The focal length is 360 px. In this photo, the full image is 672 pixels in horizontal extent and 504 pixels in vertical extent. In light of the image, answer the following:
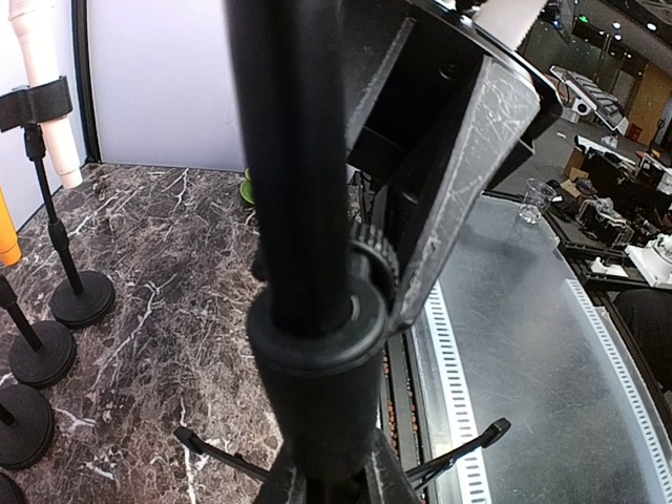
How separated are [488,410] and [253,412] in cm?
30.6

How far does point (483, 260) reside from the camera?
680 mm

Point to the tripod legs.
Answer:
(462,452)

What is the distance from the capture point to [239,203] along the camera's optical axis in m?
0.715

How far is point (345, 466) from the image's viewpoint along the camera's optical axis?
0.209ft

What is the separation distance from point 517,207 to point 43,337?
107.1 cm

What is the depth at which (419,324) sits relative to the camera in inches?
20.82

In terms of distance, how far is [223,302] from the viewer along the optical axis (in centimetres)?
51.0

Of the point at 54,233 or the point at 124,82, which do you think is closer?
the point at 54,233

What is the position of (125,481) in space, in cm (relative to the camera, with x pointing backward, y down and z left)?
(-29.1, 24.4, 21.7)

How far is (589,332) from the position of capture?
557 millimetres

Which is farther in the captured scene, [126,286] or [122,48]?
[122,48]

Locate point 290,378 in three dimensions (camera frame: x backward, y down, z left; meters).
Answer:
(-0.043, 0.016, 0.005)

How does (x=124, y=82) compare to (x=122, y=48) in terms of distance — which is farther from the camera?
(x=124, y=82)

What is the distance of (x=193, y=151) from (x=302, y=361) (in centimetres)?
93.1

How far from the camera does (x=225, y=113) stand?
2.629ft

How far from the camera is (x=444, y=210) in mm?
72

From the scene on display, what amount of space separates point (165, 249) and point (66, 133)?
12.02 inches
